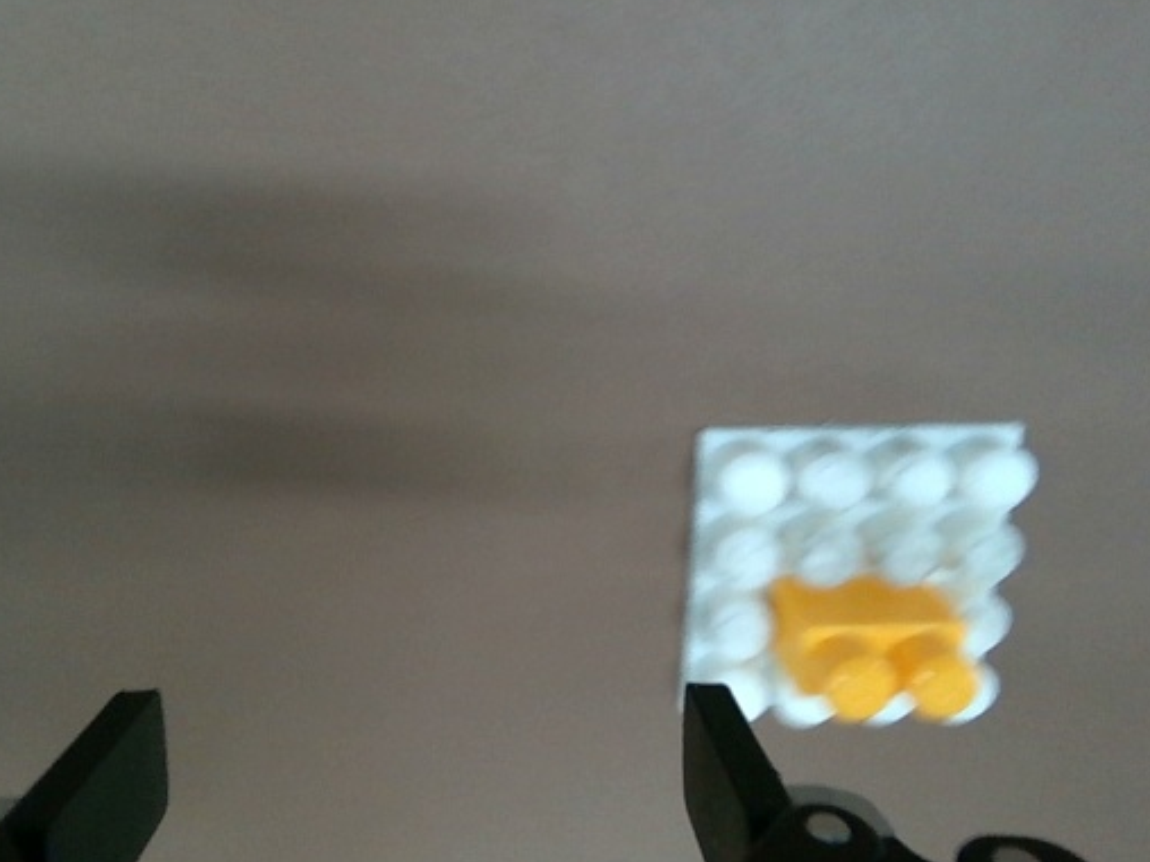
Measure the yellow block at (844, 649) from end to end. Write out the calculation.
True size ≈ 6.5 cm
Opposite edges: (775, 649), (960, 649)
Size in the image = 960 - 775 = 185 px
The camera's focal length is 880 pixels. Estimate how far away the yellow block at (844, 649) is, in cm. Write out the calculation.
Depth = focal length * true size / size in the image = 880 * 6.5 / 185 = 30.9 cm
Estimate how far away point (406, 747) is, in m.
0.385
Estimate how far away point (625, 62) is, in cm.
30.6
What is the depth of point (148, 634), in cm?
36.7
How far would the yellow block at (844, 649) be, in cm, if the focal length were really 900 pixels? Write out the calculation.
Depth = focal length * true size / size in the image = 900 * 6.5 / 185 = 31.6 cm
